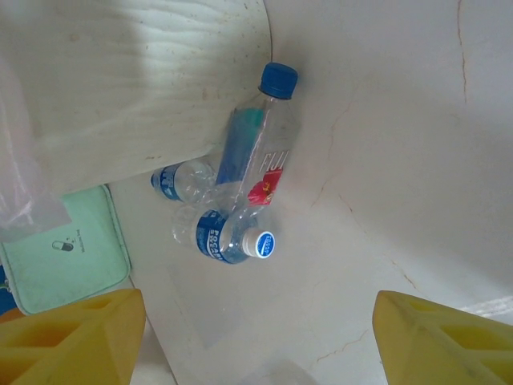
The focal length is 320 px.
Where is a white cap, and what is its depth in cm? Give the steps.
Pixel: (257, 241)
Edges: (242, 239), (273, 247)
Apparent size = sqrt((273 - 242)**2 + (247 - 239)**2) = 32 px
True size ~ 3.5 cm
Distance = focal length * true size / apparent size = 320 * 3.5 / 32 = 35.0 cm
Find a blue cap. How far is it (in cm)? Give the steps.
Pixel: (278, 76)
Edges: (262, 75), (295, 86)
Apparent size = sqrt((295 - 262)**2 + (86 - 75)**2) = 35 px
True size ~ 3.0 cm
Distance = focal length * true size / apparent size = 320 * 3.0 / 35 = 27.4 cm
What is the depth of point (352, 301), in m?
0.310
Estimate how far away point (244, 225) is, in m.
0.354
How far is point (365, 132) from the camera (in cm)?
26.0
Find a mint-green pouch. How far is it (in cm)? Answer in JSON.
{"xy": [56, 268], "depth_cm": 65.5}
